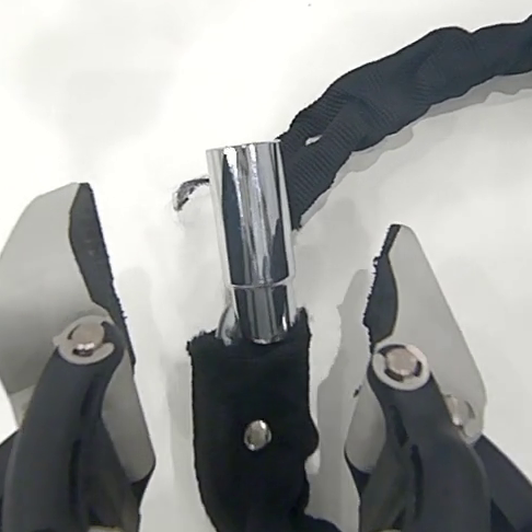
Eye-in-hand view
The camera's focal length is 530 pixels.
Question: Before I go further, how long is the chrome cylinder @ [246, 187] (inches)? Digits only.
Answer: 1.9

Question: To grasp the chrome cylinder @ [246, 187], what opening width is needed (inches)? Digits only.
Answer: 0.7

Question: Depth of the chrome cylinder @ [246, 187] from the viewer (inches)? Digits only.
Answer: 4.9

